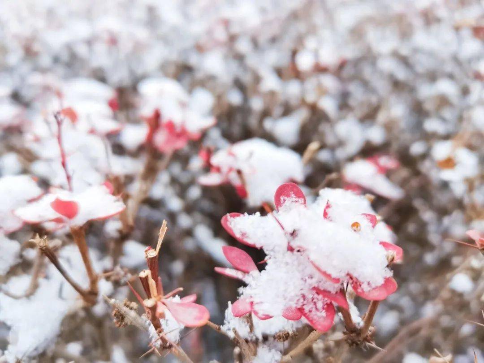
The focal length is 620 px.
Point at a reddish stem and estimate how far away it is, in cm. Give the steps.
Position in the image: (61, 149)
Endpoints: (56, 112), (69, 191)
Span in the image = sqrt((69 - 56)^2 + (191 - 112)^2) = 80 px
Actual span: about 3.3 cm
Depth = focal length * actual span / span in the image = 620 * 3.3 / 80 = 25.6 cm
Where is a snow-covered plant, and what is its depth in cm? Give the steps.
Position in the image: (71, 206)
Endpoints: (15, 213), (122, 201)
Span in the image = sqrt((122 - 15)^2 + (213 - 201)^2) = 108 px
Actual span: about 4.0 cm
Depth = focal length * actual span / span in the image = 620 * 4.0 / 108 = 23.0 cm
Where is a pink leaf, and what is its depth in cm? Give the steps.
Position in the image: (188, 313)
Endpoints: (163, 302), (208, 319)
Span in the image = sqrt((208 - 163)^2 + (319 - 302)^2) = 48 px
Actual span: about 1.5 cm
Depth = focal length * actual span / span in the image = 620 * 1.5 / 48 = 19.4 cm
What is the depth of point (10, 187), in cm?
26.1
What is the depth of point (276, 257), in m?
0.209
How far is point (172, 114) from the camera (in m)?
0.337
